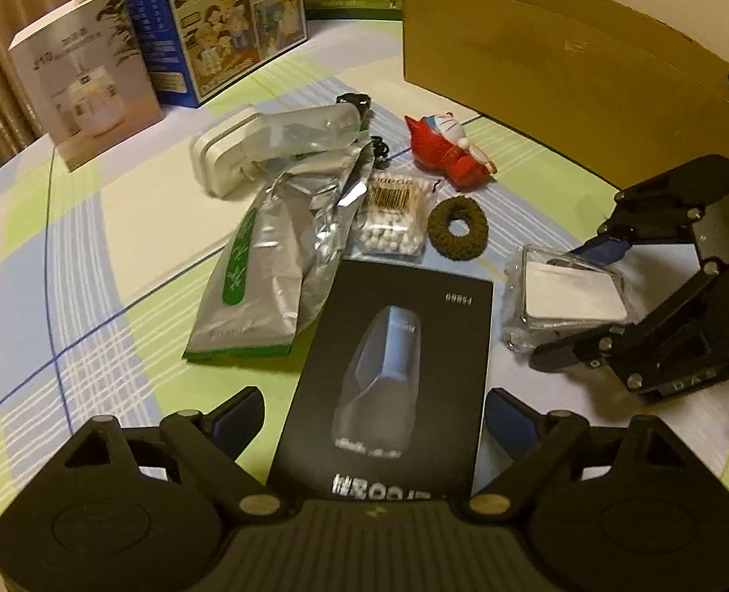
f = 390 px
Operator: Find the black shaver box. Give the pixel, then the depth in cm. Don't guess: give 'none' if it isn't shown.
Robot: (391, 363), 16.4cm
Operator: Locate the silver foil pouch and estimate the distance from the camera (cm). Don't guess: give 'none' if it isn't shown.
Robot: (276, 264), 20.8cm
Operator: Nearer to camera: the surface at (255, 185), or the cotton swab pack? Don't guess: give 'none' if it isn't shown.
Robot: the cotton swab pack
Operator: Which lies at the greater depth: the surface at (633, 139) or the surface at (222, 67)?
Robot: the surface at (222, 67)
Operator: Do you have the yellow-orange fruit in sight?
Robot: no
